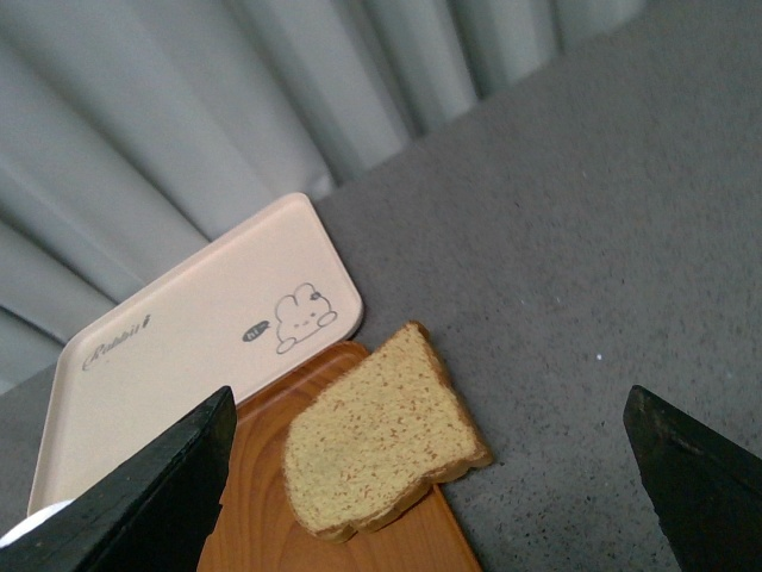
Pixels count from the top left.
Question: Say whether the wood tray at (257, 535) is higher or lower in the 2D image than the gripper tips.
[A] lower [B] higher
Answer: [A]

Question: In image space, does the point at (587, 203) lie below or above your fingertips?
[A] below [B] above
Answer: [B]

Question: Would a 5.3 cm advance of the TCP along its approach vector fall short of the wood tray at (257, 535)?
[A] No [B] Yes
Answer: [B]

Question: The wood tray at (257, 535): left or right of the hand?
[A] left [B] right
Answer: [A]

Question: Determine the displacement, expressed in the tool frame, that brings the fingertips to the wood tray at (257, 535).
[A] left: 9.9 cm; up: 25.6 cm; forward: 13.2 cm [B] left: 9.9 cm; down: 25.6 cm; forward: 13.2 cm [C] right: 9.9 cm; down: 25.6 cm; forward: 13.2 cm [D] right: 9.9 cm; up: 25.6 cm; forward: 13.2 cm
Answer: [B]

